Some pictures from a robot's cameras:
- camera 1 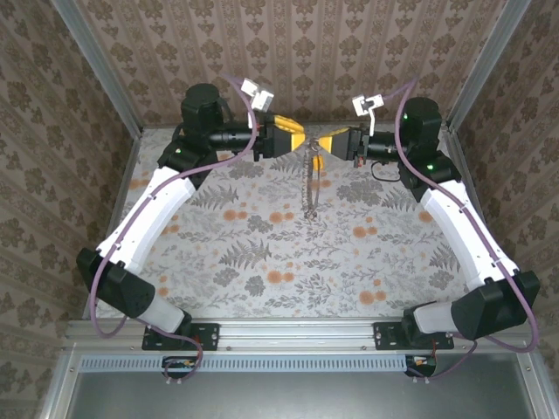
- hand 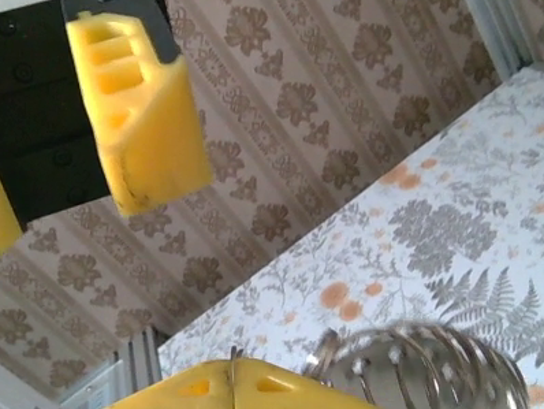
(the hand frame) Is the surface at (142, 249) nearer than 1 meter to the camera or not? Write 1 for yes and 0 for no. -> 1
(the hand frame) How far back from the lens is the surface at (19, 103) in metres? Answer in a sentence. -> The scene depth at the surface at (19, 103) is 0.164 meters.
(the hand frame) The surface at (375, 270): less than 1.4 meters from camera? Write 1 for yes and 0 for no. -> 1
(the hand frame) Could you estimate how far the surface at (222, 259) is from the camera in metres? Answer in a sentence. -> The surface at (222, 259) sits 0.878 meters from the camera.
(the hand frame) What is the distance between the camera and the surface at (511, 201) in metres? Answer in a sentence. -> The range from the camera to the surface at (511, 201) is 0.654 meters.
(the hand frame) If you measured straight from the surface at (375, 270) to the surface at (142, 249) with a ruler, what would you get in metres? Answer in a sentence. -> Measured in 3D, the distance from the surface at (375, 270) to the surface at (142, 249) is 0.358 meters.
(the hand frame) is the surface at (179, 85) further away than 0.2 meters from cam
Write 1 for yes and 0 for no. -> 0
